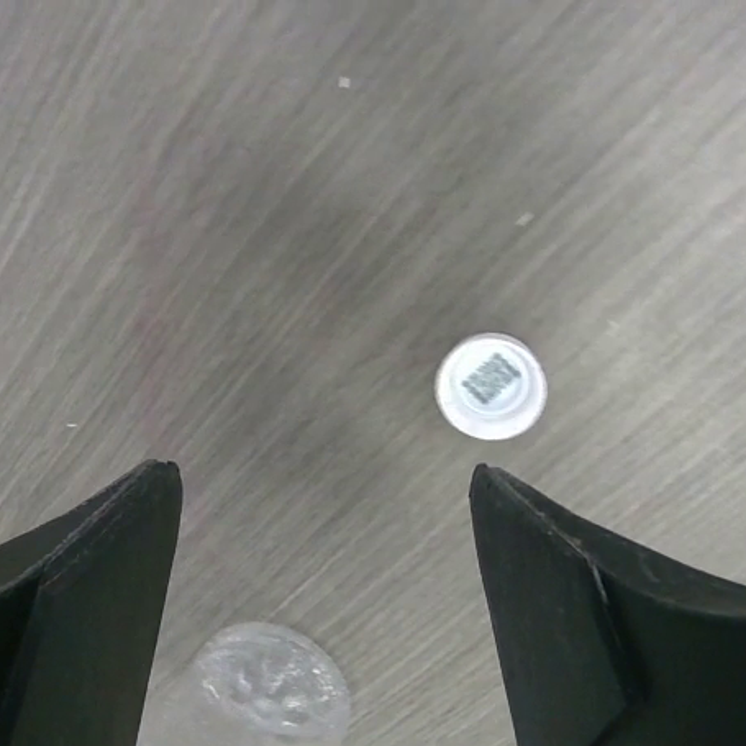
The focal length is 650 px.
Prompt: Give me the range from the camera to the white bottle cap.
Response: approx. 19.6 cm

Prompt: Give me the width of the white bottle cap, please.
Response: approx. 3.3 cm

